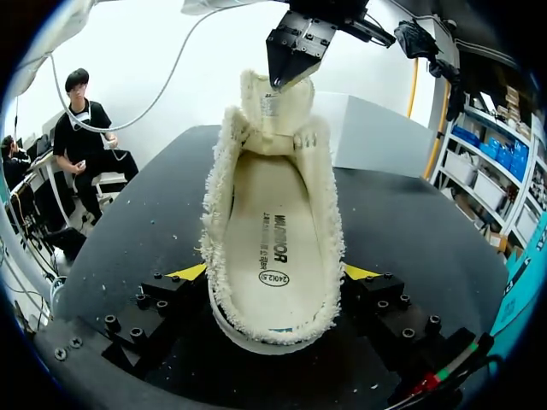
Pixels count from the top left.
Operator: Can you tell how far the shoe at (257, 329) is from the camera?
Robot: Depth: 6.1 centimeters.
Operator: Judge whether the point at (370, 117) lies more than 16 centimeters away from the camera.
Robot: Yes
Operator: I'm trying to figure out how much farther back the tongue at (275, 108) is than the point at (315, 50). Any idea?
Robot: It's 4.9 centimeters farther away.
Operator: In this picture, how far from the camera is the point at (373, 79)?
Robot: Roughly 118.5 centimeters.
